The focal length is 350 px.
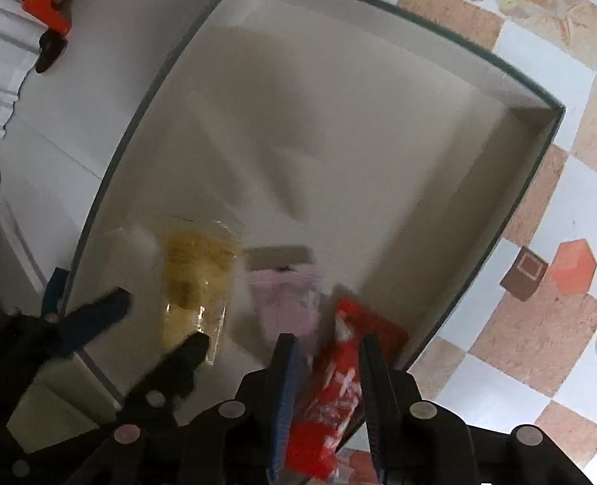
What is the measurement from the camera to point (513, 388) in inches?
5.98

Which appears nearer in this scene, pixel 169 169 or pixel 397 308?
pixel 397 308

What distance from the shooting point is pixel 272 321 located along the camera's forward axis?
0.601 feet

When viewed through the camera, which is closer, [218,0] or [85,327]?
[85,327]

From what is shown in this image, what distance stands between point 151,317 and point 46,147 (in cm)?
140.1

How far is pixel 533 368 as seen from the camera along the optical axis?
5.84 inches

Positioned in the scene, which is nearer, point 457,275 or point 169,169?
point 457,275

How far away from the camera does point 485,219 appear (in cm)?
15.7

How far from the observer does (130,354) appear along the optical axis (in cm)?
22.8

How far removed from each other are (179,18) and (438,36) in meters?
1.079

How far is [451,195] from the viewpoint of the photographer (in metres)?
0.162

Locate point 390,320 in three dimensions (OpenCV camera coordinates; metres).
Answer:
(0.047, 0.040, 0.172)

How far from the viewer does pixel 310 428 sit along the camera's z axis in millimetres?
144

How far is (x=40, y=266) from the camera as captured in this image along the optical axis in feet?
3.760

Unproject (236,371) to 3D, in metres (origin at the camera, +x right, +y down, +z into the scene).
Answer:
(-0.038, 0.078, 0.198)

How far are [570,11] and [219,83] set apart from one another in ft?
0.777

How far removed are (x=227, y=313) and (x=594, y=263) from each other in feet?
0.699

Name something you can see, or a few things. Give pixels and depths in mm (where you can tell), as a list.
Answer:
- red snack pack (334, 388): 149 mm
- checked tablecloth (551, 219): 147 mm
- box (540, 129)
